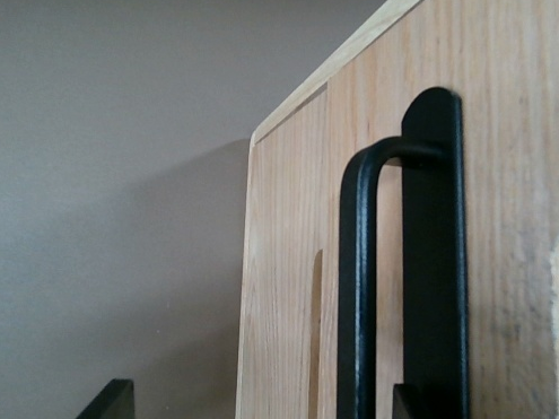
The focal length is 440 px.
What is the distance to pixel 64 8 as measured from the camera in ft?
1.148

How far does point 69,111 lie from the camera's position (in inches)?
13.51

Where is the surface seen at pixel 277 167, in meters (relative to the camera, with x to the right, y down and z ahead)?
(-0.001, -0.028, 0.302)

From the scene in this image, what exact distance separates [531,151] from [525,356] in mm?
52

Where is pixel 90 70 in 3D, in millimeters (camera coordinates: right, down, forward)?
(-148, -109, 352)

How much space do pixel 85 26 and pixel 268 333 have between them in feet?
0.911

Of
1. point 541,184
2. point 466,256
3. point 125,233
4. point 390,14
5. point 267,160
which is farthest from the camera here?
point 125,233

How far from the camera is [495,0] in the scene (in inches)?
5.02

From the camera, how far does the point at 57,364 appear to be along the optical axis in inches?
12.54

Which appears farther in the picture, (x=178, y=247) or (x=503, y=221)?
(x=178, y=247)

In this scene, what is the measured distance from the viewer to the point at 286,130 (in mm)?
290

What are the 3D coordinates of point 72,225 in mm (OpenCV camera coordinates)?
(-156, 12, 335)

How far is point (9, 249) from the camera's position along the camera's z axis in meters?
0.318

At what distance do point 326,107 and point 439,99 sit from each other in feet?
0.311

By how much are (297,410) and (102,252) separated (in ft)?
0.638

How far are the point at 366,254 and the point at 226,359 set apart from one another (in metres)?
0.274

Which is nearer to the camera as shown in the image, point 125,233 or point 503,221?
point 503,221

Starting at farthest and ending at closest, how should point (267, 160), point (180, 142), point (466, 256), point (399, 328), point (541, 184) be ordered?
point (180, 142) → point (267, 160) → point (399, 328) → point (466, 256) → point (541, 184)

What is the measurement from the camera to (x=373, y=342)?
119 millimetres

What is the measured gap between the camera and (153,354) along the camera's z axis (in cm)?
34.3

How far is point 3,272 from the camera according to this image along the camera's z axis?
31.5 cm

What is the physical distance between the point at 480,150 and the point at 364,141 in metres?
0.068

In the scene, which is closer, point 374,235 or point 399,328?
point 374,235
